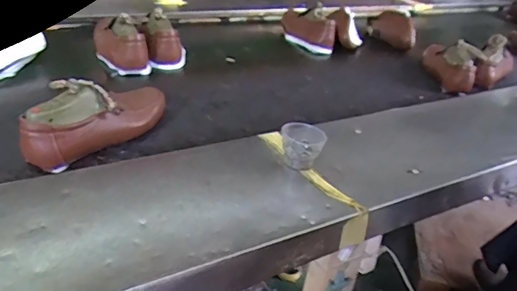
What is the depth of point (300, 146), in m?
0.658
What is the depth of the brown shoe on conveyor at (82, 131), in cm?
72.1
